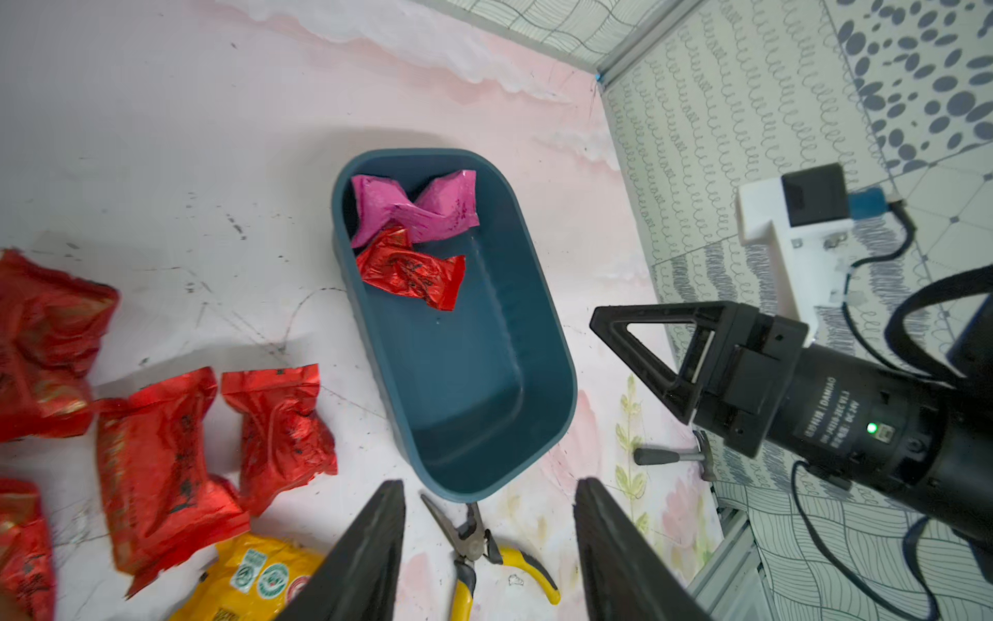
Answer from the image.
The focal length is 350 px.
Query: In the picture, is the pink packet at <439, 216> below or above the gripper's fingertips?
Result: Above.
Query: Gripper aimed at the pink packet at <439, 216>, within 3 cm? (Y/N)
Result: N.
